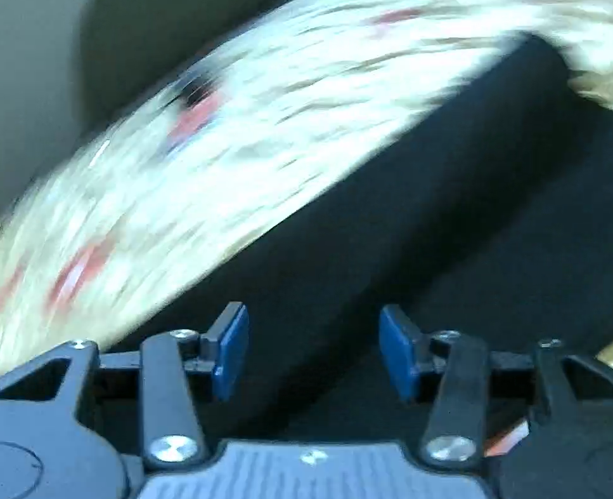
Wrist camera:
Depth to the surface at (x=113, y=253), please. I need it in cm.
about 44.9 cm
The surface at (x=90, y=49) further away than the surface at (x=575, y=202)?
yep
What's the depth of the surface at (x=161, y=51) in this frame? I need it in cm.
about 112.1 cm
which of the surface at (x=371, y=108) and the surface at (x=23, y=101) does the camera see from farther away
the surface at (x=23, y=101)
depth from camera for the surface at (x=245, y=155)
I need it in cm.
about 43.8 cm
